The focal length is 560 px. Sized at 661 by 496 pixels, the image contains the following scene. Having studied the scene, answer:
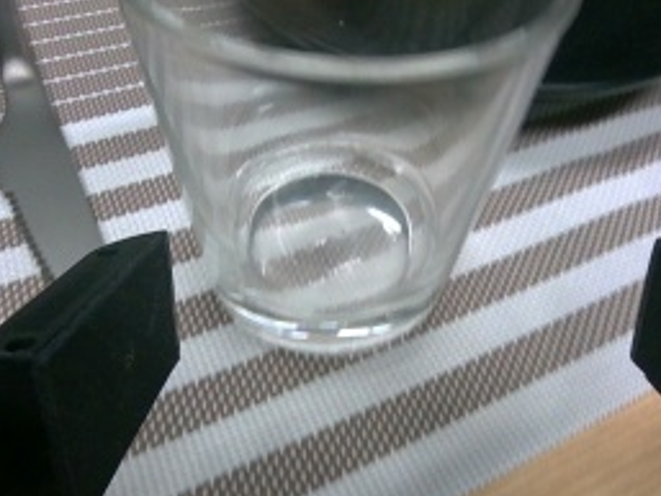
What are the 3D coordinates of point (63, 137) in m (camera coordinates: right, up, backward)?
(-0.081, 0.034, -0.173)

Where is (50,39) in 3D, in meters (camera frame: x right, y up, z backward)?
(-0.103, 0.076, -0.208)

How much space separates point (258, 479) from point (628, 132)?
0.543 feet

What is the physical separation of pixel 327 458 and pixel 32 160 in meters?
0.12

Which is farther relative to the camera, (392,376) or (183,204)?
(183,204)

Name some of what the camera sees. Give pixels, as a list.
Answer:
- glass (335, 147)

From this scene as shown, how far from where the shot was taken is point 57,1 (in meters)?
0.22

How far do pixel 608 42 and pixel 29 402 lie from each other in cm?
21.1

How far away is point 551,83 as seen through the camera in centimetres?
16.5

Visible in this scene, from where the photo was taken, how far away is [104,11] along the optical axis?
22.1cm

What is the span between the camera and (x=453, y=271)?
0.15 meters

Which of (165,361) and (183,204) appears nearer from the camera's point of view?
(165,361)

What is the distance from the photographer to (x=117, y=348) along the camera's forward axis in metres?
0.08

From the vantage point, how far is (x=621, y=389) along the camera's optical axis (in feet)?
0.44

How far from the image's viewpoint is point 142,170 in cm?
17.1

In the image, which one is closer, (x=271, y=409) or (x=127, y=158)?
(x=271, y=409)

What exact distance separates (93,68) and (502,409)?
17.5 cm

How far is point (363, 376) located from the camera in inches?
5.26
